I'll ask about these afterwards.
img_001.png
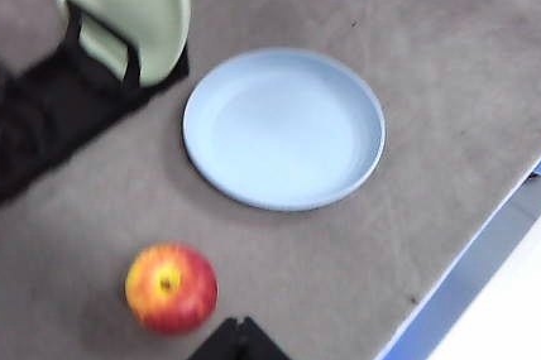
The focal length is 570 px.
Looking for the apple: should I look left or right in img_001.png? left
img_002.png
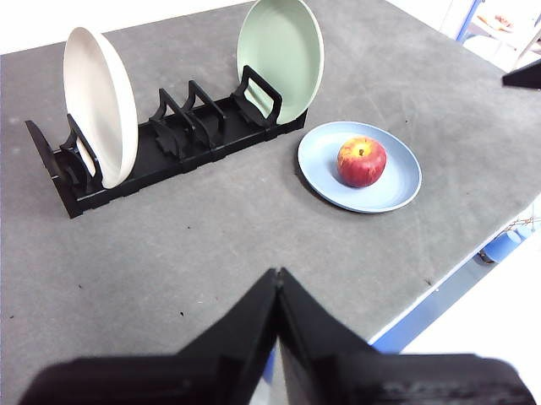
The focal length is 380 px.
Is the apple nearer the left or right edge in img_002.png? right
